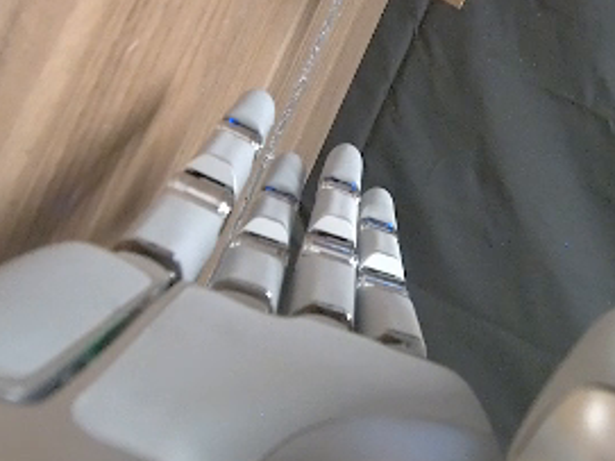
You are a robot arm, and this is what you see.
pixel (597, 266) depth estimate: 62.7 cm.
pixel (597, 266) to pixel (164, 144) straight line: 61.0 cm.
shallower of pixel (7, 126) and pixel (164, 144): Pixel (7, 126).
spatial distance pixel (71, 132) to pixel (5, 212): 2.7 cm.
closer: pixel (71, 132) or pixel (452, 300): Pixel (71, 132).
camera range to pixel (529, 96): 62.9 cm.
